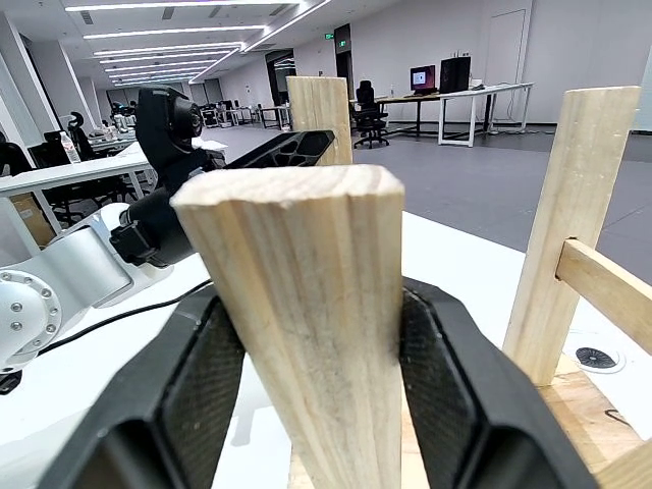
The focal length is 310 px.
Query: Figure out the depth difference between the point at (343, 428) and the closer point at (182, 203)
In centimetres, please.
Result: About 2.9 cm
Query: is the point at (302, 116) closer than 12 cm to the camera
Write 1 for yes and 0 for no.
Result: 0
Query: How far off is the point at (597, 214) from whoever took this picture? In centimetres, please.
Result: About 17.2 cm
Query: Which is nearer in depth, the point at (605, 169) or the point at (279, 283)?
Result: The point at (279, 283)
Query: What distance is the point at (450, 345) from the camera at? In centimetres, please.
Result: About 6.1 cm
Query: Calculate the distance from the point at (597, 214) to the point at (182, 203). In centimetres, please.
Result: About 21.2 cm
